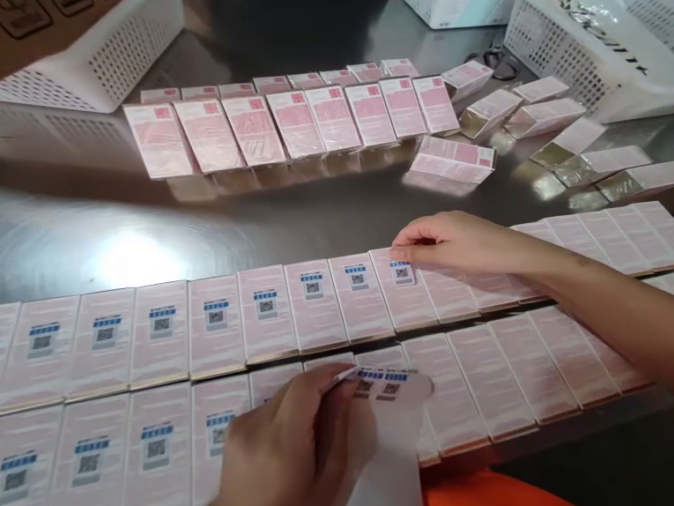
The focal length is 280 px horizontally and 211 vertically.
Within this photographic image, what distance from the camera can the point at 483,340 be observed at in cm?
25.4

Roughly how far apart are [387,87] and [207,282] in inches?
14.92

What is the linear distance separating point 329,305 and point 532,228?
0.826ft

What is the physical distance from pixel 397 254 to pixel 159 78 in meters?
0.566

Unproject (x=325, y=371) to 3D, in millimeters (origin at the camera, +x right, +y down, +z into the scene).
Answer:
(-7, 101, 194)

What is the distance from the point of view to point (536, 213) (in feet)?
1.445

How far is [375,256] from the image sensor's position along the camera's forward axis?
0.281 metres

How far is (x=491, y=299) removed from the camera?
0.267 metres

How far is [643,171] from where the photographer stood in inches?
13.09

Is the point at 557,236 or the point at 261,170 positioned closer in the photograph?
the point at 557,236

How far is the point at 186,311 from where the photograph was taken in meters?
0.259

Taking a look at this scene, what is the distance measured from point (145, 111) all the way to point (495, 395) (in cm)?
49.5

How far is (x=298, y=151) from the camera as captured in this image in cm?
33.7

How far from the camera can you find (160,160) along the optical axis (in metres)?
0.317

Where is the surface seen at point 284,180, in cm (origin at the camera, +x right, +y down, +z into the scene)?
(-7.4, -13.7, 39.1)

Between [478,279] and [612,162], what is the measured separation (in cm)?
30.9

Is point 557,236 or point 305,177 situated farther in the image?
point 305,177

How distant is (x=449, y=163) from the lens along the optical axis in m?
0.340

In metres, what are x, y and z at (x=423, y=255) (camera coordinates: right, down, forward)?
(0.075, 0.003, 0.235)

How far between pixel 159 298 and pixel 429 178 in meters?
0.371
